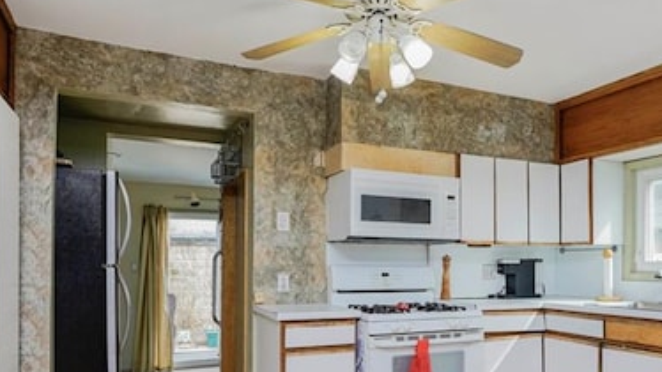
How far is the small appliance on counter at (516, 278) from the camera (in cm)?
427.7
